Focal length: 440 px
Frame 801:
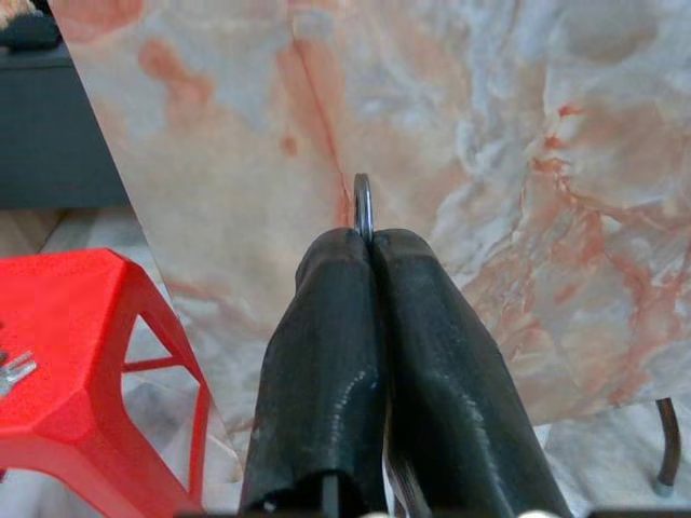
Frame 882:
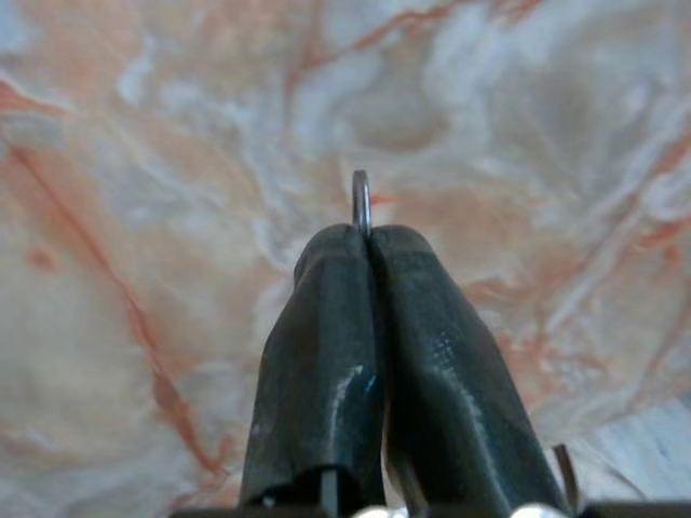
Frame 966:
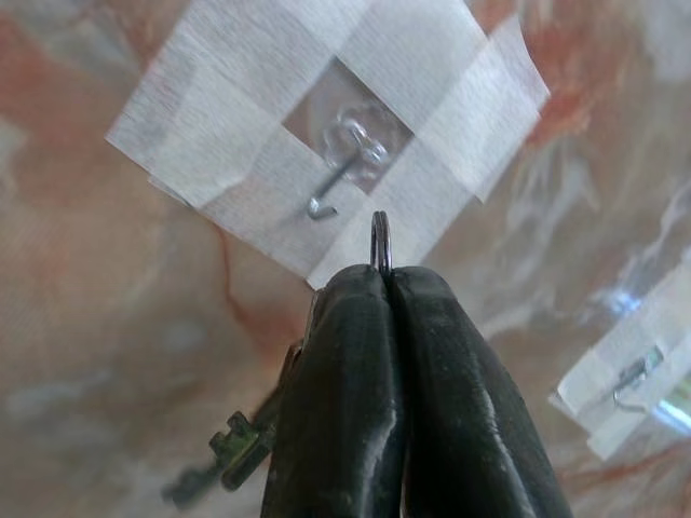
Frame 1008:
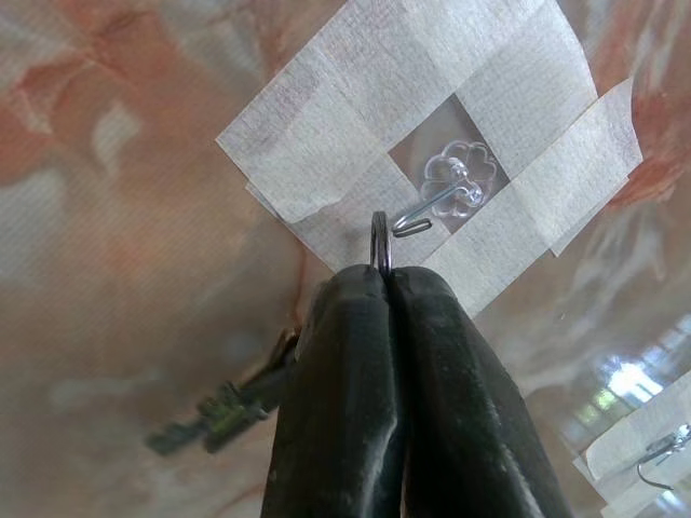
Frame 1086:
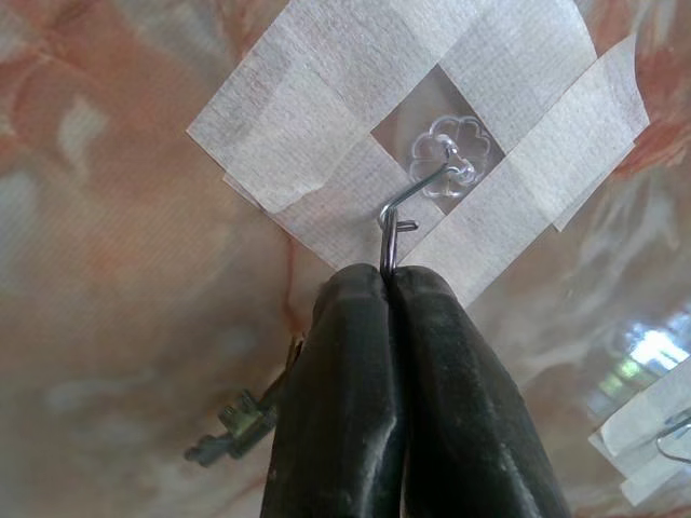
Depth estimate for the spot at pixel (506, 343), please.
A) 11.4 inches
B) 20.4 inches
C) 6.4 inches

C) 6.4 inches

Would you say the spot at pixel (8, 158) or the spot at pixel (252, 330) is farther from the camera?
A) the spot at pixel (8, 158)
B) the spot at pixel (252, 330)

B) the spot at pixel (252, 330)

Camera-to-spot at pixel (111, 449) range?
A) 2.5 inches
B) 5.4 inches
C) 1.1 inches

B) 5.4 inches

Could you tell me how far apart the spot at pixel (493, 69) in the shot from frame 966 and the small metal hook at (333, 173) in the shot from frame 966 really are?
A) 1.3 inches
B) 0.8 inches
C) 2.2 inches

C) 2.2 inches

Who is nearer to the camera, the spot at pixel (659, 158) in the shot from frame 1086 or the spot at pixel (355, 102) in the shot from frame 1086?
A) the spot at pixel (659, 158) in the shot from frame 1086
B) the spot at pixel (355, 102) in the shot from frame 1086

B) the spot at pixel (355, 102) in the shot from frame 1086

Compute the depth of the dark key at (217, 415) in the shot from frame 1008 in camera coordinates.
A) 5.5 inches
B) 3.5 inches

A) 5.5 inches

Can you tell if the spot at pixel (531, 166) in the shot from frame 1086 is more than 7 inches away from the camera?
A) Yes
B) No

B) No

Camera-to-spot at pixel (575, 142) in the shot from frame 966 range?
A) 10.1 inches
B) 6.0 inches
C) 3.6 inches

B) 6.0 inches

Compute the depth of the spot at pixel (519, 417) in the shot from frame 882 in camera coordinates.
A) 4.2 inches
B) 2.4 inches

B) 2.4 inches

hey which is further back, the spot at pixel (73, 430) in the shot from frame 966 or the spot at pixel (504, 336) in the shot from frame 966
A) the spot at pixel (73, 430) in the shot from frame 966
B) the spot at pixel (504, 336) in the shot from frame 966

B) the spot at pixel (504, 336) in the shot from frame 966

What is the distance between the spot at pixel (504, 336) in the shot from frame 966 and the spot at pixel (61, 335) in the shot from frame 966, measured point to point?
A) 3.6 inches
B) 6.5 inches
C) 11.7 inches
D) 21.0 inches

B) 6.5 inches

